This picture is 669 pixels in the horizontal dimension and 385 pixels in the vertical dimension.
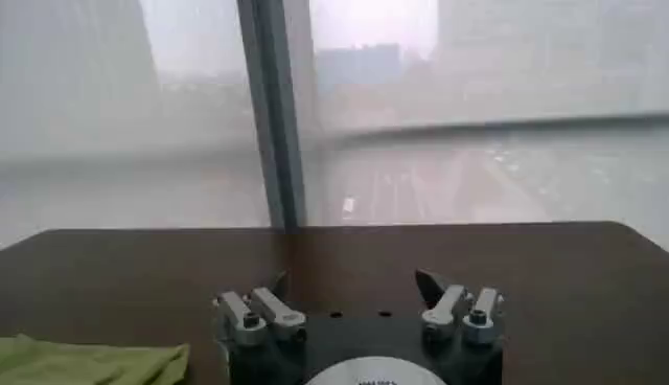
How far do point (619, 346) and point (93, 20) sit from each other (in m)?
1.08

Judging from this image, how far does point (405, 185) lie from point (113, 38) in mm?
753

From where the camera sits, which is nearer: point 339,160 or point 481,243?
point 481,243

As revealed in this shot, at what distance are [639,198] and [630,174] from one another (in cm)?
5.9

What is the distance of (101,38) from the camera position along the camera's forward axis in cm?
77.4

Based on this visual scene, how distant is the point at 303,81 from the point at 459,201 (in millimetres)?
449

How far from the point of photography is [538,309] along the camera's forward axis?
38.7 centimetres

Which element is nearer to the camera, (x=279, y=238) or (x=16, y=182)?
(x=279, y=238)

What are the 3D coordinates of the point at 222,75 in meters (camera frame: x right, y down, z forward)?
(-0.263, -0.278, 0.777)

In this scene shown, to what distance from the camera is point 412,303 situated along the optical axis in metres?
0.42

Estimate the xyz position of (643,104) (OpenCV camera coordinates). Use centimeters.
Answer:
(61.7, -18.7, 67.9)

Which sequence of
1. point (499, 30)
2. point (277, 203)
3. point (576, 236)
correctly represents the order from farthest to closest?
point (277, 203) → point (499, 30) → point (576, 236)

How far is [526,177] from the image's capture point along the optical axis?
2.464ft

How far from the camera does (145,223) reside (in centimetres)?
90.4

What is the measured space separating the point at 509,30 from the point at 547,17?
0.07 m

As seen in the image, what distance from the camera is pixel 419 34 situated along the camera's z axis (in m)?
0.70

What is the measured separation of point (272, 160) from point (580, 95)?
683 mm

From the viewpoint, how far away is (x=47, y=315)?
0.46 m

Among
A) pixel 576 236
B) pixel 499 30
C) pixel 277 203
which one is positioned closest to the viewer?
pixel 576 236

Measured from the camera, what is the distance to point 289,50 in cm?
75.2

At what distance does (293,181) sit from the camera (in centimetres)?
84.2

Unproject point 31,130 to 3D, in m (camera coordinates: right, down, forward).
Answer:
(-0.776, -0.170, 0.856)

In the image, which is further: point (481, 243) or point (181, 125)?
point (181, 125)
